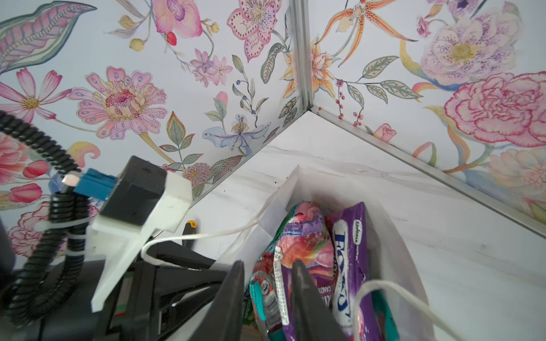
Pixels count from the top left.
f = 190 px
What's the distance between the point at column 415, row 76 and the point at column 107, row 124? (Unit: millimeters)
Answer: Somewhere around 638 millimeters.
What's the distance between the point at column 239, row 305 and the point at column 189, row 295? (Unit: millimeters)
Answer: Somewhere around 136 millimeters.
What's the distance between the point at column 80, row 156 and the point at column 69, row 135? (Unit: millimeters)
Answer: Somewhere around 45 millimeters.
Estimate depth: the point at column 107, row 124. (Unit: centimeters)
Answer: Its depth is about 38.3 centimeters.
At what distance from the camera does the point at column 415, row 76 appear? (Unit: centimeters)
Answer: 39.7 centimeters, roughly.
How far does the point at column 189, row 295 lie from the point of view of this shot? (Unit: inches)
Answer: About 7.3 inches.
